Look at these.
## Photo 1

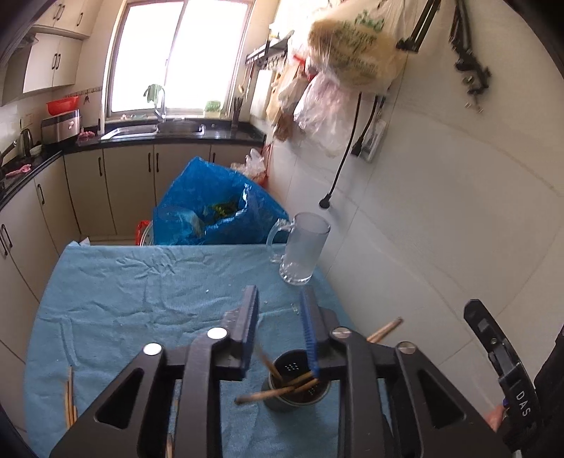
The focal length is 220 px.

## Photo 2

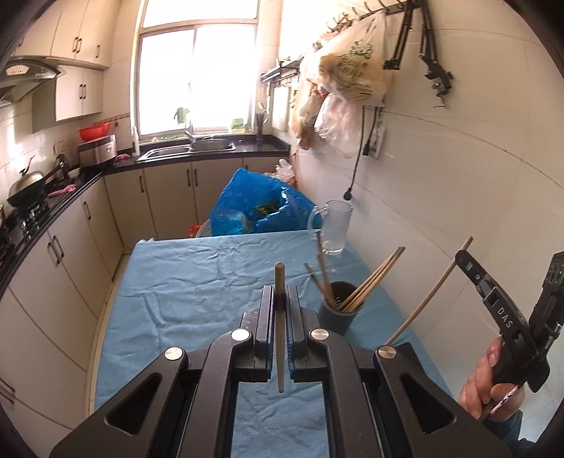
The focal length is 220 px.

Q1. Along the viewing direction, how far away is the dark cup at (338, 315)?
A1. approx. 0.36 m

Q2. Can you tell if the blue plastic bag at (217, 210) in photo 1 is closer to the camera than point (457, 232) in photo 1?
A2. no

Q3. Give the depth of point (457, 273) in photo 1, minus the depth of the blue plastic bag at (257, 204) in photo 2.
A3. -0.67 m

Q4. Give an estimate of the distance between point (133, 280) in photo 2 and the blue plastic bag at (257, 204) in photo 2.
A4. approx. 0.63 m

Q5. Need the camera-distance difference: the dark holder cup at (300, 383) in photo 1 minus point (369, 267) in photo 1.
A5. approx. -0.29 m

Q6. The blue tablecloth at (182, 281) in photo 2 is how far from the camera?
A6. approx. 0.51 m

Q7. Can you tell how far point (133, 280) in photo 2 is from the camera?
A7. approx. 0.48 m

